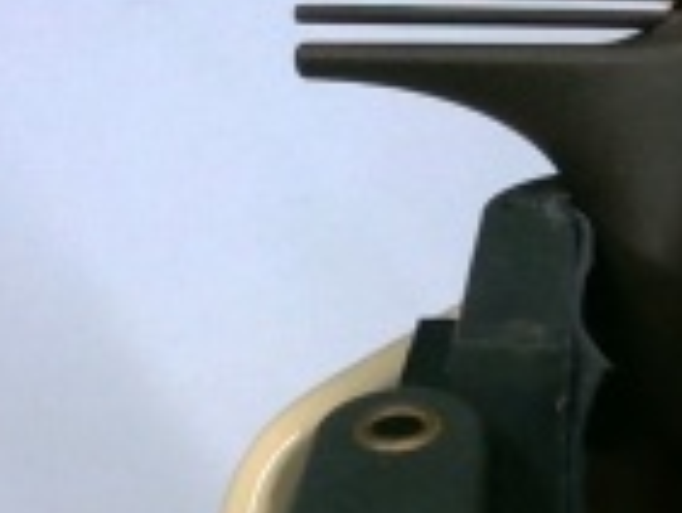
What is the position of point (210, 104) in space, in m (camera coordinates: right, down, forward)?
(-0.035, -0.044, 0.313)

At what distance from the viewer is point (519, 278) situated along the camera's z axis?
83 millimetres

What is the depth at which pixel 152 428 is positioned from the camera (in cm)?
24.8

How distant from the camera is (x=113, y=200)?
293 mm

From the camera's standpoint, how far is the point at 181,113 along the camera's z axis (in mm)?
311

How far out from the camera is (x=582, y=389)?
77 millimetres

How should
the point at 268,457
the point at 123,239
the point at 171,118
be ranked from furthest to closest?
the point at 171,118 → the point at 123,239 → the point at 268,457

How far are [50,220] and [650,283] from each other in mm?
222

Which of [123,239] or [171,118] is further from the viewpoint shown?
[171,118]

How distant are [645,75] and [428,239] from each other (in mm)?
184

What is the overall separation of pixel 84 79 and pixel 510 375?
27.1 cm

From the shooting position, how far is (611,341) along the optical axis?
95mm

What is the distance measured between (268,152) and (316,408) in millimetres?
206

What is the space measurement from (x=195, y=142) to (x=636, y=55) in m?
0.223

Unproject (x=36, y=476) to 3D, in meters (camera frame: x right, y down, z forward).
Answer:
(-0.062, 0.046, 0.244)

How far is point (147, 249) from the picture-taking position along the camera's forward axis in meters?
0.281

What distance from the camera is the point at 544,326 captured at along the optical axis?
0.249 ft

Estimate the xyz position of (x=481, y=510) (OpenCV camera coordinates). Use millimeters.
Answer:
(9, 15, 64)

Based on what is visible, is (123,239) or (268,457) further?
(123,239)

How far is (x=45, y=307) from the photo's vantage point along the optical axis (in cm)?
27.3

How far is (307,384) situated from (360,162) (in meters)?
0.071

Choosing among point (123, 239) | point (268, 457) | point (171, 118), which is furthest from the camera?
point (171, 118)
